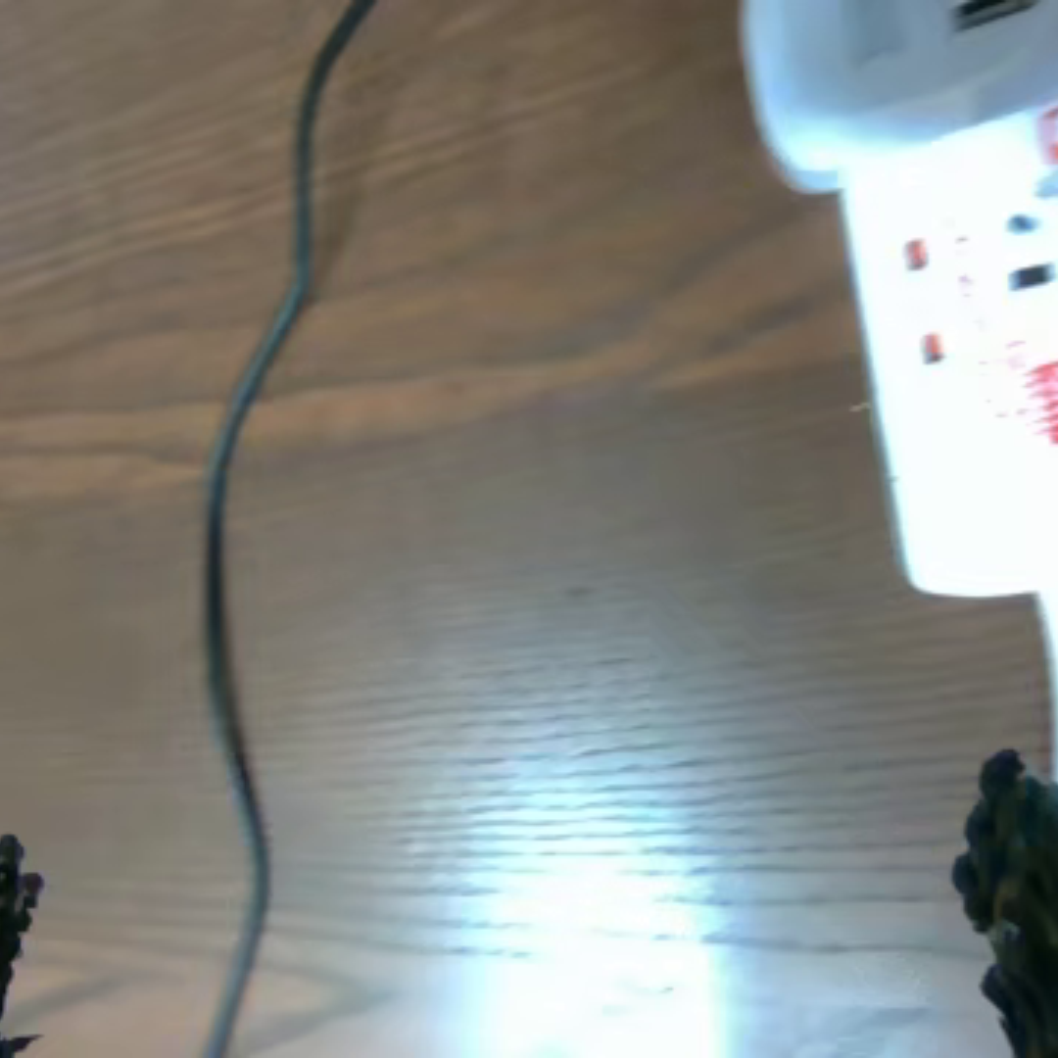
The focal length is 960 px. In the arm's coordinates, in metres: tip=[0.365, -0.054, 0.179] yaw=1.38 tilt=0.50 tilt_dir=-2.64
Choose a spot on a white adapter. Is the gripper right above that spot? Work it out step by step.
White adapter: pixel (980, 130)
Going straight down, the gripper lands at: (675, 617)
Gap right in the picture ~ 0.066 m
Gap up in the picture ~ 0.112 m
Picture right, in the arm's axes = (cos(yaw), sin(yaw)) = (cos(1.38), sin(1.38)) = (0.190, 0.982)
Picture up, in the arm's axes = (-sin(yaw), cos(yaw)) = (-0.982, 0.190)
Move = gap right * picture right + gap up * picture up = 0.066 * (0.190, 0.982) + 0.112 * (-0.982, 0.190) = (-0.097, 0.086) m
Goal = tip + move = (0.365, -0.054) + (-0.097, 0.086) = (0.268, 0.032) m
Length of the move = sqrt((-0.097)**2 + 0.086**2) = 0.130 m
Lined up (within 0.02 m)? 0.130 >= 0.02, so no
